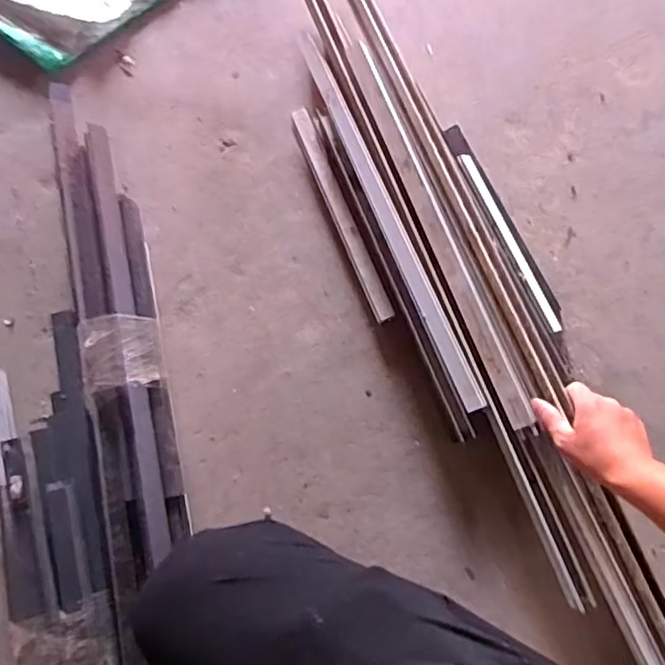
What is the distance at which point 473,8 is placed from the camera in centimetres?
88.2

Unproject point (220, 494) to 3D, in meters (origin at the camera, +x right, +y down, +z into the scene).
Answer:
(-0.146, 0.212, 0.758)

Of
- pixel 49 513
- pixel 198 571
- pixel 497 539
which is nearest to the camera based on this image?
pixel 198 571

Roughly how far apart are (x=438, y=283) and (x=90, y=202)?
471 millimetres

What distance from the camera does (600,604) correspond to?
0.742 metres

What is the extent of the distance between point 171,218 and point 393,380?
0.389 metres

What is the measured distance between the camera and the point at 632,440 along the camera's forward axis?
24.45 inches

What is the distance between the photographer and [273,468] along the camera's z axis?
768 millimetres

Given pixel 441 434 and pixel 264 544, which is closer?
pixel 264 544

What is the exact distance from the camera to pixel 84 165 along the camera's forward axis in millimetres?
782

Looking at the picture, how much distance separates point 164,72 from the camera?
34.38 inches

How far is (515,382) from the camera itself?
712mm

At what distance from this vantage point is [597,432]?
626 mm

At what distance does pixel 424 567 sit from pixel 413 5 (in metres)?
0.804

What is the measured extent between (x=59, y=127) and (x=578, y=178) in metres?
0.732

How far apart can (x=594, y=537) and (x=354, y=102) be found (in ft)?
2.147

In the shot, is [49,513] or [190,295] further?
[190,295]

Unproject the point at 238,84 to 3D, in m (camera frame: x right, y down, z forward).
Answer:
(-0.141, -0.370, 0.870)

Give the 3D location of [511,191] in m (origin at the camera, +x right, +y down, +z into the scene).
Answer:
(0.257, -0.202, 0.834)

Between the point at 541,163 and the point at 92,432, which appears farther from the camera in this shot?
the point at 541,163

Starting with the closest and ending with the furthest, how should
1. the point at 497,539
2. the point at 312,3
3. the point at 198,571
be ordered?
the point at 198,571 → the point at 497,539 → the point at 312,3

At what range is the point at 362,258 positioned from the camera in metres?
0.796

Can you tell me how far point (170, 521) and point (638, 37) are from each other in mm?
958
